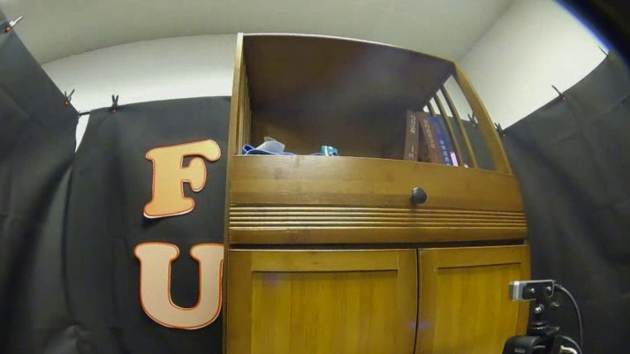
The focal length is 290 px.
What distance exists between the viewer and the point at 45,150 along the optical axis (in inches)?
24.39

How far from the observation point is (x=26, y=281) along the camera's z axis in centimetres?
41.1

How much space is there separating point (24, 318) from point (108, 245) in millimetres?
398

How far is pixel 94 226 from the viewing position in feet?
2.28

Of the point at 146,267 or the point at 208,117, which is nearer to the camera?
the point at 146,267

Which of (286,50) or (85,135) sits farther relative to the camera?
(85,135)

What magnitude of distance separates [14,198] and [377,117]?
45.26 inches

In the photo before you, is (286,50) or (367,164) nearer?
(367,164)

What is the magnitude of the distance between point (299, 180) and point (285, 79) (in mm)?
493

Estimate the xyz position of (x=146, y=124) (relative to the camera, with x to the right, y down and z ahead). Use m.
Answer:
(-0.622, -0.261, 0.936)

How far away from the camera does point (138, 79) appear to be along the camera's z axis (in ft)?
5.63

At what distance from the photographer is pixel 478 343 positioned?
34.9cm

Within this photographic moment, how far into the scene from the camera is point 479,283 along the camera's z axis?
383 mm

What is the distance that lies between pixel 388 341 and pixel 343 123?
73.1 cm

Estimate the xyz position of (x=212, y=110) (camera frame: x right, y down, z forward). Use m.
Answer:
(-0.376, -0.306, 1.022)

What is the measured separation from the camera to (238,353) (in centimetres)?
27.8

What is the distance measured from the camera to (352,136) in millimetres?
894
